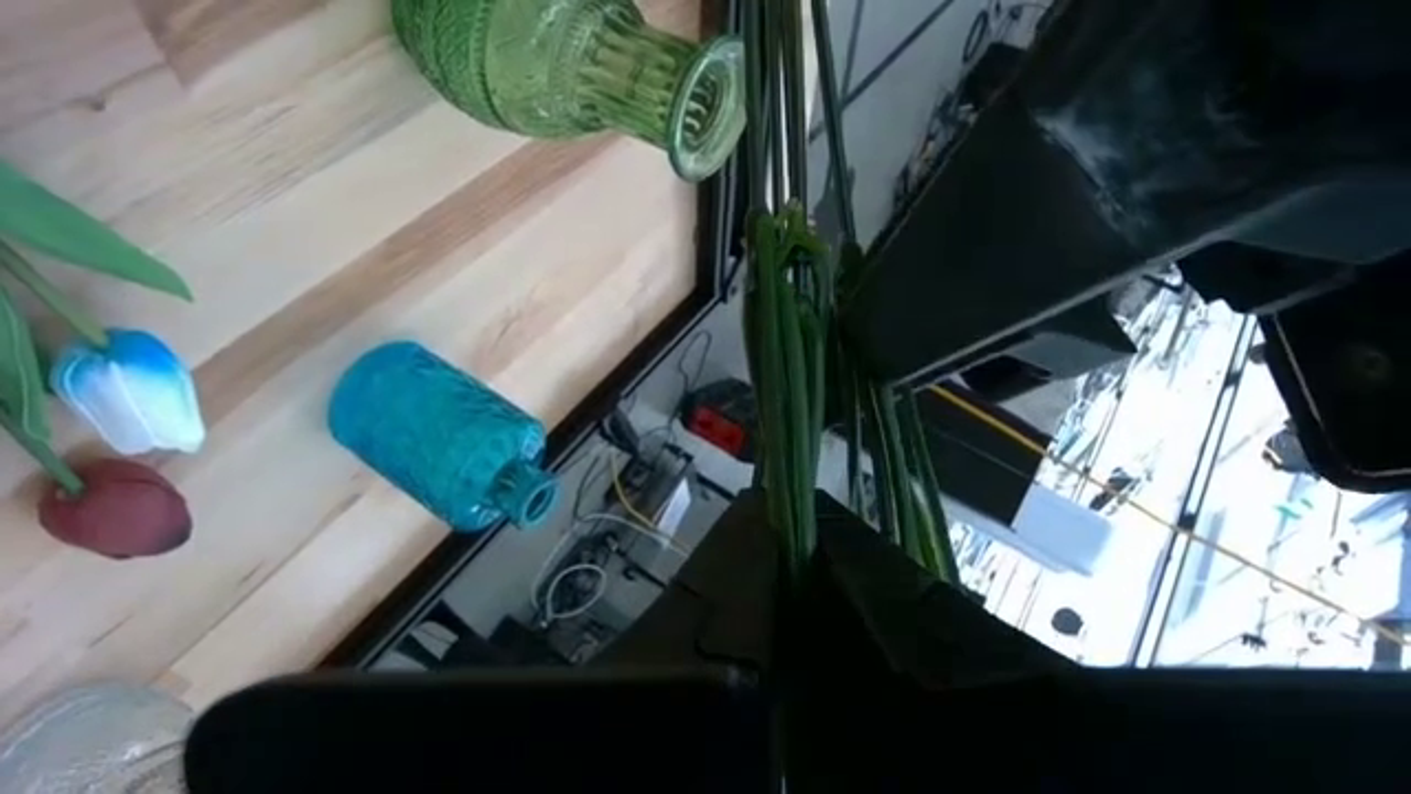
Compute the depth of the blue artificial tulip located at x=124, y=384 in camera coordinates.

218 millimetres

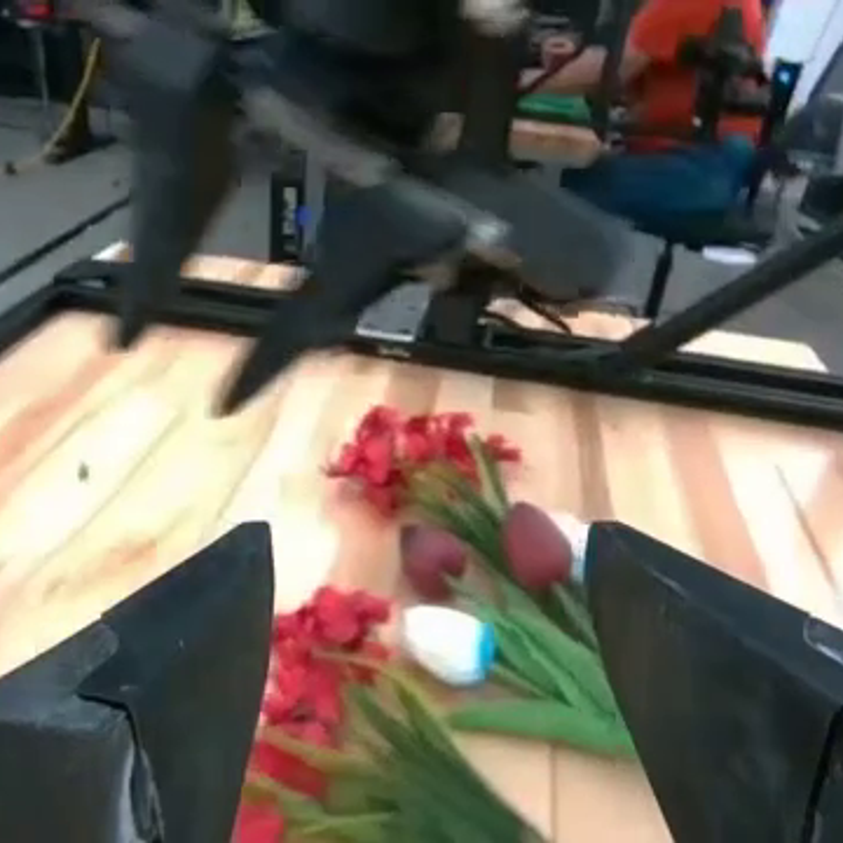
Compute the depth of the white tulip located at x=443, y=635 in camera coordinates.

362 millimetres

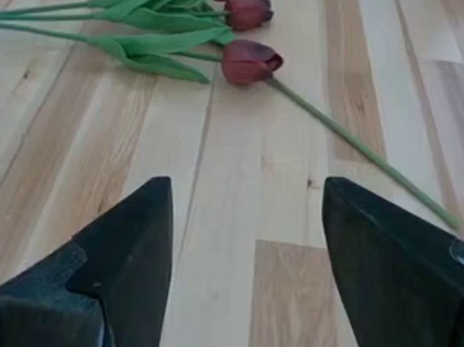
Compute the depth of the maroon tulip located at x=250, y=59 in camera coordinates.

385 millimetres

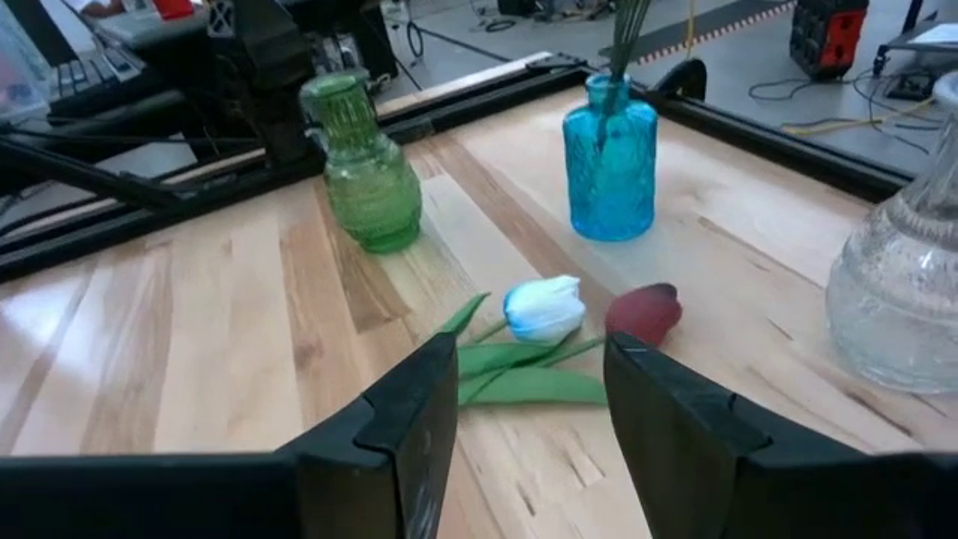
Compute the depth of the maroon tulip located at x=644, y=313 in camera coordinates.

260 millimetres

